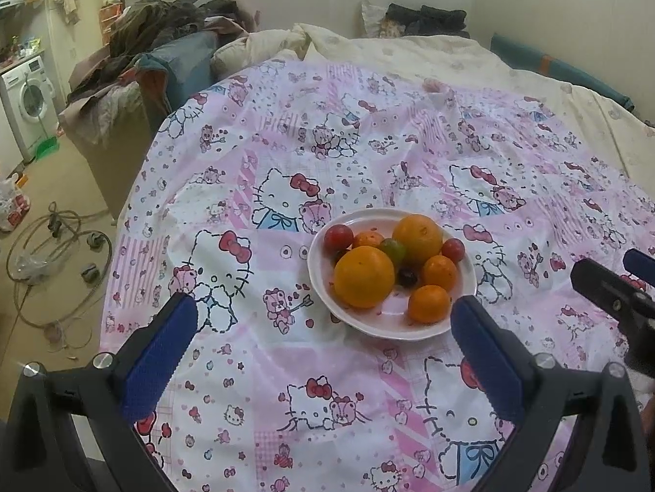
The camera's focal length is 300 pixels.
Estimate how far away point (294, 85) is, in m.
0.71
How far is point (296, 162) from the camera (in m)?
0.49
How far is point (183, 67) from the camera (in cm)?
47.1
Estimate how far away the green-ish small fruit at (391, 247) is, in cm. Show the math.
True size ≈ 3.3 cm
Edge pixels: (384, 239), (403, 261)
Apparent size = √((403 − 384)² + (261 − 239)²) = 29 px
Depth = focal length × true size / apparent size = 300 × 3.3 / 29 = 34.1 cm
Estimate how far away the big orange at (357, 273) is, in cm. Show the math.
True size ≈ 6.2 cm
Edge pixels: (340, 258), (385, 298)
Apparent size = √((385 − 340)² + (298 − 258)²) = 60 px
Depth = focal length × true size / apparent size = 300 × 6.2 / 60 = 31.0 cm
